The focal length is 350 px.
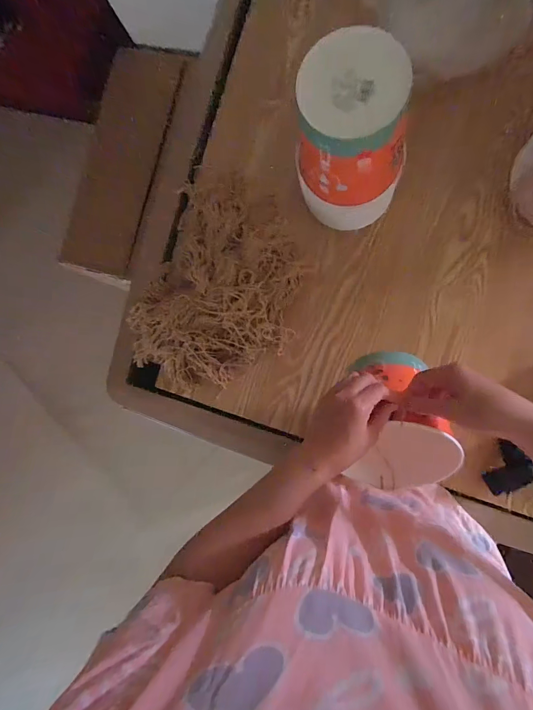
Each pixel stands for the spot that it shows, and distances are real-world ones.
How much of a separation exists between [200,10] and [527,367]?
2.856 feet

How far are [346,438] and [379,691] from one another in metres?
0.188

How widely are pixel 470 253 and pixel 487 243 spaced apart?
29 millimetres

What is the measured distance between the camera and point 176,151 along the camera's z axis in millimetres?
726

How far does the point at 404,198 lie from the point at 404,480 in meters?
0.486

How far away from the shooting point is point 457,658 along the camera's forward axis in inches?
8.82

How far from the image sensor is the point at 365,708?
199 millimetres

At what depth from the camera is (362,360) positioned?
20.01 inches

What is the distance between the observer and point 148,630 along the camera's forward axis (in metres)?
0.271

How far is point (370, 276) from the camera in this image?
1.949 feet

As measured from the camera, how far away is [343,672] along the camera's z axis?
0.218 metres

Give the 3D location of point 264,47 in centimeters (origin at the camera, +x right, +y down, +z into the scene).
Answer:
(-0.1, -56.9, 66.3)

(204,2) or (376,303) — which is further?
(204,2)

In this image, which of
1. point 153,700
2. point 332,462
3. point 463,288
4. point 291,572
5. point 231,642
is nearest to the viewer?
point 153,700

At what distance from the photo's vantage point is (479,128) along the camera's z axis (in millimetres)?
596

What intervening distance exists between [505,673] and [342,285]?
50.4cm

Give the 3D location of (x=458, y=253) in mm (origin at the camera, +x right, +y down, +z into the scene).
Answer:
(318, -168, 565)

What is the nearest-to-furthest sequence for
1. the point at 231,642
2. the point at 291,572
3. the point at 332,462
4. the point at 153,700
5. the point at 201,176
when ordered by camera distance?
the point at 153,700 < the point at 231,642 < the point at 291,572 < the point at 332,462 < the point at 201,176

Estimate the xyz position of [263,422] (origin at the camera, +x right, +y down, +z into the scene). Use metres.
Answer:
(-0.004, 0.120, 0.623)

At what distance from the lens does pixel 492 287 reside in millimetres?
552

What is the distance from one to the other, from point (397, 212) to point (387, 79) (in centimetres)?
23.6

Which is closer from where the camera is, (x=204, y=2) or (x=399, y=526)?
(x=399, y=526)

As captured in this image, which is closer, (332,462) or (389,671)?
(389,671)
